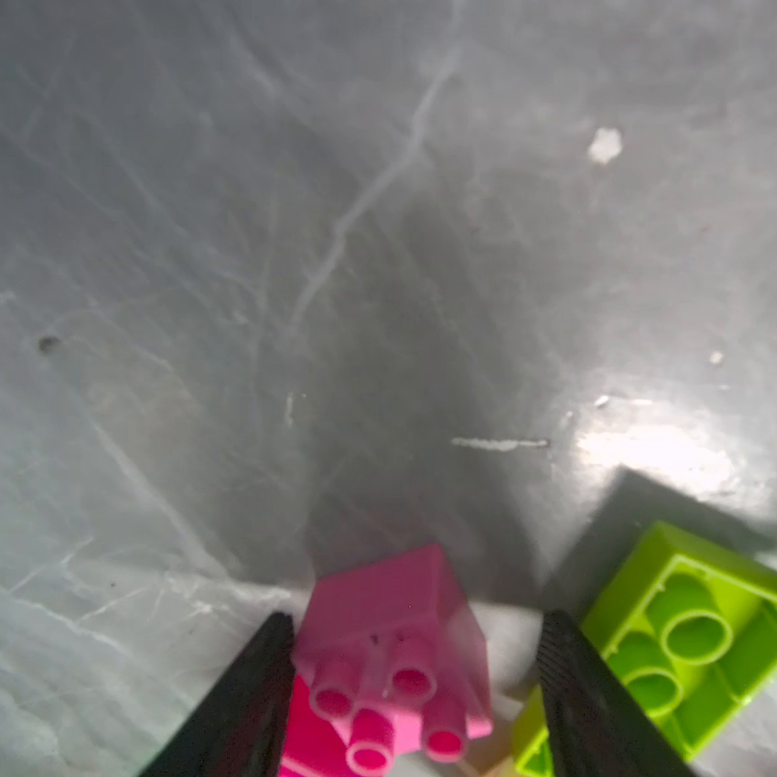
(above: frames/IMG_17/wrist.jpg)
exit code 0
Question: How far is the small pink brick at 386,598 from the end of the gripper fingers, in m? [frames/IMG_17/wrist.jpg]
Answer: 0.014 m

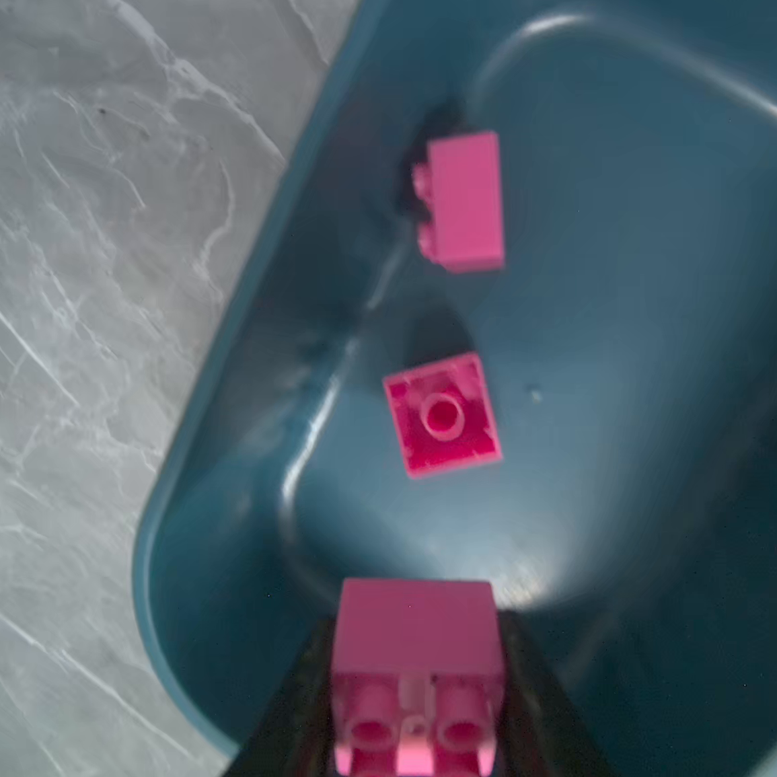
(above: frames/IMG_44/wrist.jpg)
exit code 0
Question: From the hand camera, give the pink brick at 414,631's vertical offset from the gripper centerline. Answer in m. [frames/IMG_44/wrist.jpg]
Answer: 0.015 m up

